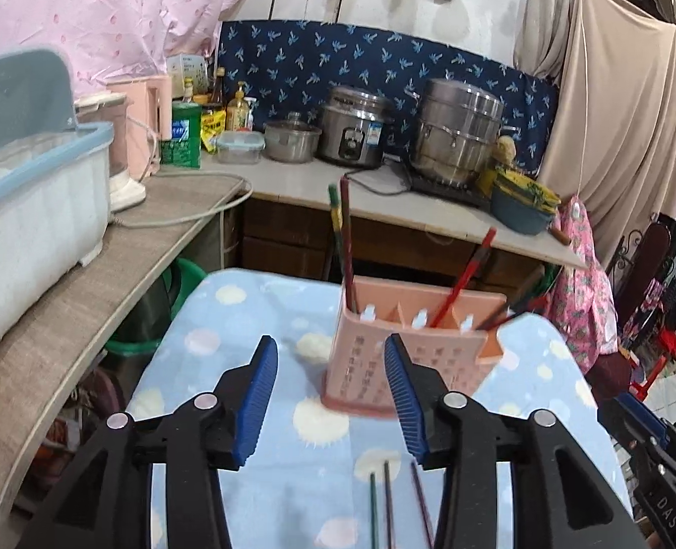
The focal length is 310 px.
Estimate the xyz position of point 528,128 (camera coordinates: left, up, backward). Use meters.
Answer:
(-0.779, 0.577, -0.981)

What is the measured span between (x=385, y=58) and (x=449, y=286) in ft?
2.92

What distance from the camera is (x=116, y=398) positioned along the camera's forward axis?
45.0 cm

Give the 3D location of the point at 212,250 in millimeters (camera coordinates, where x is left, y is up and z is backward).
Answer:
(333, 61, -775)

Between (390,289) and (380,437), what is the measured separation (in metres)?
0.17

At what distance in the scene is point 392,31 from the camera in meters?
0.98

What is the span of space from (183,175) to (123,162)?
0.17m

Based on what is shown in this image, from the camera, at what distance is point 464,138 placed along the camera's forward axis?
79.3 centimetres

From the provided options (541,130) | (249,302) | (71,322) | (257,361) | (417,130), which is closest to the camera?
(257,361)

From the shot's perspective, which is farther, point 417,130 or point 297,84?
point 297,84

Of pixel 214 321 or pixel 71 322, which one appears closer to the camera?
pixel 71 322

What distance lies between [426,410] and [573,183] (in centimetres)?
141.3

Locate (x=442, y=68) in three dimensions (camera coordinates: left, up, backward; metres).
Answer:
(-0.417, 0.796, -0.964)

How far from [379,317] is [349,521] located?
0.22 meters

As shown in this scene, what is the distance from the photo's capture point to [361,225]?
2.736ft

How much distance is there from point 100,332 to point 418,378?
34.0cm

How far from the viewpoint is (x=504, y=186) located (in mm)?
816

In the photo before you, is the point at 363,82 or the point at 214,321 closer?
the point at 214,321

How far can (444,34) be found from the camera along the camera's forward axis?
3.163 feet

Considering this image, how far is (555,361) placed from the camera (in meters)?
0.44

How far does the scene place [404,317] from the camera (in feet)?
1.06

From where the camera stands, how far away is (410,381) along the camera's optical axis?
0.09 m

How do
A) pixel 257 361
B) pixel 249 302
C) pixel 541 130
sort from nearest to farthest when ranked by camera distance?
pixel 257 361, pixel 249 302, pixel 541 130
